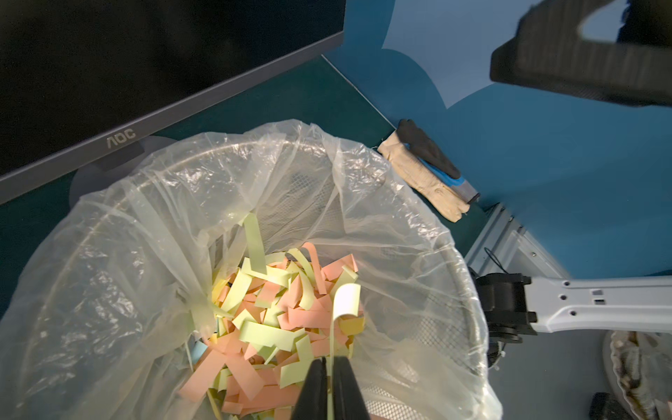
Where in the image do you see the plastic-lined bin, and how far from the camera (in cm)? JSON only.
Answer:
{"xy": [109, 272], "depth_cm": 11.0}

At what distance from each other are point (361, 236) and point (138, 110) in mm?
213

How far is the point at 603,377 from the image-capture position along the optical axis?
0.484 meters

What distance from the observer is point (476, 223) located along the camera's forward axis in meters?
0.553

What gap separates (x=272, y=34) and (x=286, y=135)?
15.5 cm

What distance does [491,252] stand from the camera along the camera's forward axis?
525 millimetres

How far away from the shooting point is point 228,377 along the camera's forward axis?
0.816 ft

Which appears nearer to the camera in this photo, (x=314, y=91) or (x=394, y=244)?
(x=394, y=244)

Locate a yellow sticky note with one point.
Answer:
(347, 296)

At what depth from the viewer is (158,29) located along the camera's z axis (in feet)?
0.575

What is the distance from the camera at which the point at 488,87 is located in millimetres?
476

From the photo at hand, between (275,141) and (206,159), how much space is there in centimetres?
4.3

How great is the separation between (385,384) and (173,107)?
307mm

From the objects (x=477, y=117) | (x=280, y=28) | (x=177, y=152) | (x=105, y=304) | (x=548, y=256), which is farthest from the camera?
(x=548, y=256)

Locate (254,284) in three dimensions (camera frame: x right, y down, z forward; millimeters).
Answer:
(-93, 64, 285)

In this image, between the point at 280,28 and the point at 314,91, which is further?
the point at 314,91

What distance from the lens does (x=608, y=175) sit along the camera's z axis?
1.415ft

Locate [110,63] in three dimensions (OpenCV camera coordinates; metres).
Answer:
(-0.157, -0.110, 0.167)

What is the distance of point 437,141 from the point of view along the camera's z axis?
0.608m
